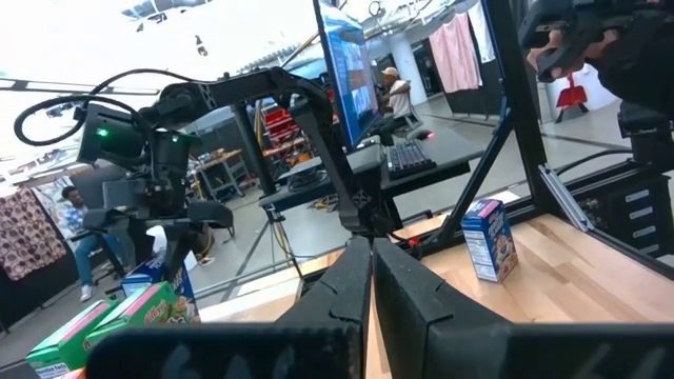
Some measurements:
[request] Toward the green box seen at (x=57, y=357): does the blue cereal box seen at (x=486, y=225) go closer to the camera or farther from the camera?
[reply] Closer
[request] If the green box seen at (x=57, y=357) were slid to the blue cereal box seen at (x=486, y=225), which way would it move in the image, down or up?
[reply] Up
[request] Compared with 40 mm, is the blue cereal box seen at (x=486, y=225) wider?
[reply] Yes
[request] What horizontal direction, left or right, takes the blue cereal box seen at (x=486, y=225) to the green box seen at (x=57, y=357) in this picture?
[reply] Left
